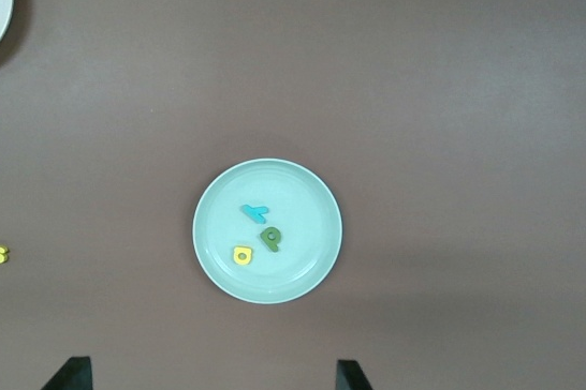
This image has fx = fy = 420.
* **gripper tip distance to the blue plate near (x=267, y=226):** 41.3 centimetres
